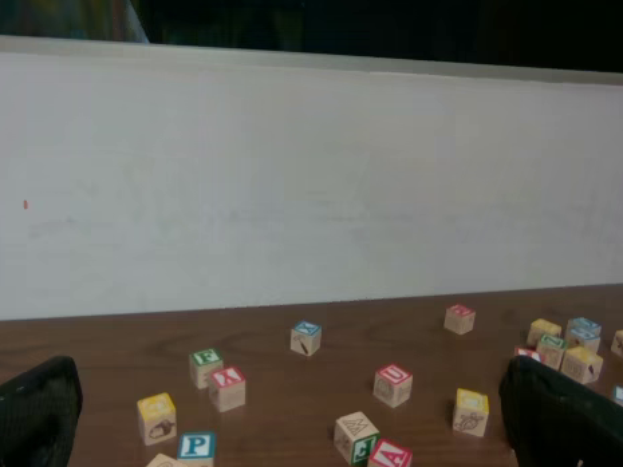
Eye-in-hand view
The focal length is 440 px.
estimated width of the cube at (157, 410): 3.2 cm
